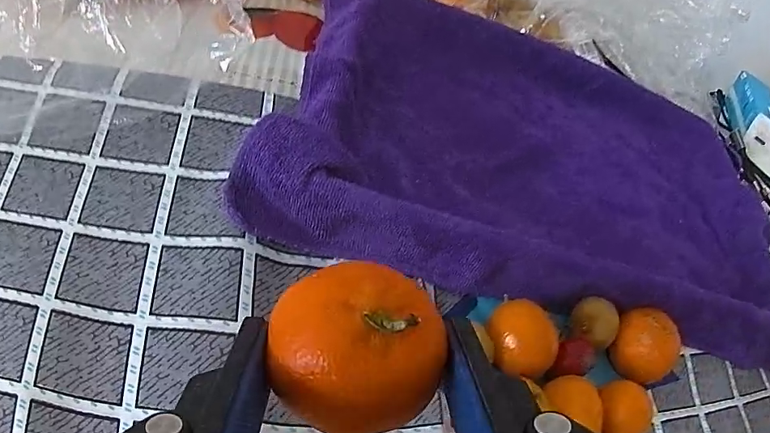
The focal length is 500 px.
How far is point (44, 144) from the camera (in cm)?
21.7
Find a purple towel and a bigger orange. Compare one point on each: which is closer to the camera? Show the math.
Purple towel: at (447, 148), depth: about 28.7 cm
Bigger orange: at (357, 337), depth: about 10.1 cm
Compare the depths: 10.1 < 28.7
Answer: bigger orange
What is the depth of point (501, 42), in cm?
34.5
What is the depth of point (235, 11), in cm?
24.3
